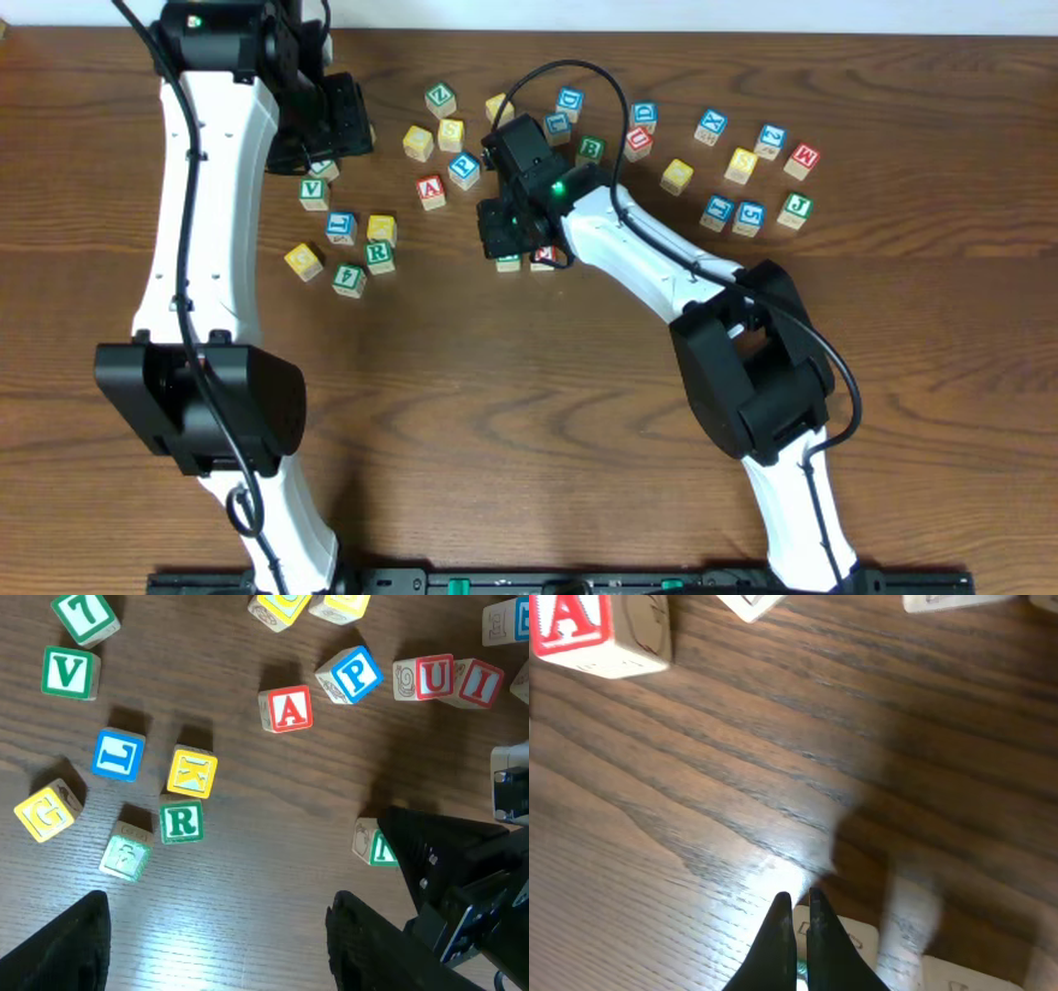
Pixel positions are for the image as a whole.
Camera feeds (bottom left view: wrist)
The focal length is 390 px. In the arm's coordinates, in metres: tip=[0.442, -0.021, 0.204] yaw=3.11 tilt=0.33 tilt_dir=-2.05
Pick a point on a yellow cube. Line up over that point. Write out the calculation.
Yellow cube: at (190, 771)
Spot straight below the gripper: (175, 783)
Error right in the picture ≈ 0.011 m
Error up in the picture ≈ 0.007 m
Picture right, in the arm's axes = (cos(yaw), sin(yaw)) = (cos(3.11), sin(3.11)) = (-1.000, 0.032)
Picture up, in the arm's axes = (-sin(yaw), cos(yaw)) = (-0.032, -1.000)
Move = error right × picture right + error up × picture up = 0.011 × (-1.000, 0.032) + 0.007 × (-0.032, -1.000) = (-0.011, -0.007) m
New position = tip + move = (0.442, -0.021) + (-0.011, -0.007) = (0.431, -0.028) m
Distance to move = √((-0.011)² + (-0.007)²) = 0.013 m
Lined up to begin with (within 0.02 m)? 0.013 < 0.02, so yes
